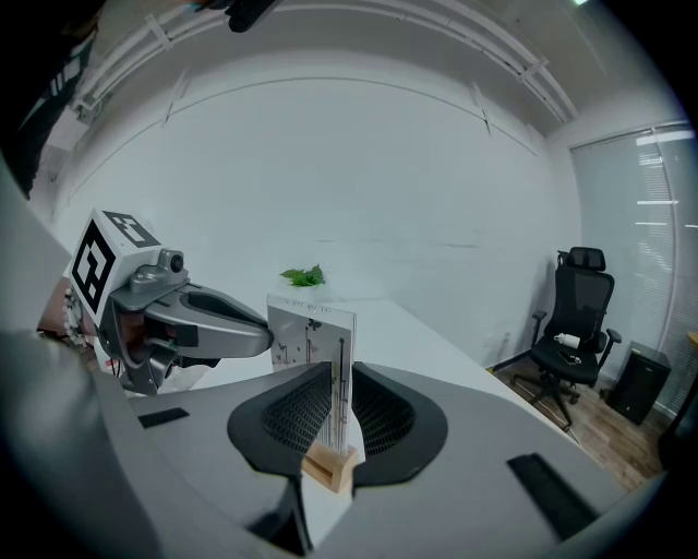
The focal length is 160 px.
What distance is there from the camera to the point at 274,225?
0.72m

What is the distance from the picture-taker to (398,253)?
2.612ft

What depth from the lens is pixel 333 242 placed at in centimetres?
76.0

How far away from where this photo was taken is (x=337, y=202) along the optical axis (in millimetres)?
729

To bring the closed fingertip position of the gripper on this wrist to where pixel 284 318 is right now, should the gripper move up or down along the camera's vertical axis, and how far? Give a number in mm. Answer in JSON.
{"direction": "up", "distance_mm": 24}

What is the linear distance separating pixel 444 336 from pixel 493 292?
0.46 m

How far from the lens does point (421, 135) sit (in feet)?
2.28

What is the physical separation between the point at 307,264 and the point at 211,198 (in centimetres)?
63.8

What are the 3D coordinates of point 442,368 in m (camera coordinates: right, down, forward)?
(0.219, 0.204, 0.329)

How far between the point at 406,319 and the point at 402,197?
0.59 m

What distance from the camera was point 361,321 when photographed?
0.60m

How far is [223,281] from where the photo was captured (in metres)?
0.74

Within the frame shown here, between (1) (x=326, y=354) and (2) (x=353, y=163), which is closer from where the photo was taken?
(1) (x=326, y=354)

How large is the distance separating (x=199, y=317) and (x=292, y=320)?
0.274 ft

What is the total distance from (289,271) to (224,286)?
1.251ft

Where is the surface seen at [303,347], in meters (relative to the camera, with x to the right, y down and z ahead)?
(-0.032, 0.048, 0.112)

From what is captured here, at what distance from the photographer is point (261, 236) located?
722 mm

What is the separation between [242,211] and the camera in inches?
27.22

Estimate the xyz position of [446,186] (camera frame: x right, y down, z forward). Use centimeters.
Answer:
(54.1, -52.2, 75.6)

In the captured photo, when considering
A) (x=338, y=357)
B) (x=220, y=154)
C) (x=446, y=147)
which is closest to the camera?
(x=338, y=357)

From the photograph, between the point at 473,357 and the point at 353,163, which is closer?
the point at 353,163

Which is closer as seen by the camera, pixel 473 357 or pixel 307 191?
pixel 307 191

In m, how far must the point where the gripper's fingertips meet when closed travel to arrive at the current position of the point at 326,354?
0.009

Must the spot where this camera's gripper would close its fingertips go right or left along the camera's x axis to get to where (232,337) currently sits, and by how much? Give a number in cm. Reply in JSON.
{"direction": "left", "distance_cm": 9.1}

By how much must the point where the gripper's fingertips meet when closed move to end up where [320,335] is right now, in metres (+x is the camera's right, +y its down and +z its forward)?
(-0.012, -0.016, 0.000)

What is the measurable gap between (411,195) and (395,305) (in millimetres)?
555

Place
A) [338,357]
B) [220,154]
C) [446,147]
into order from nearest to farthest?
[338,357], [220,154], [446,147]
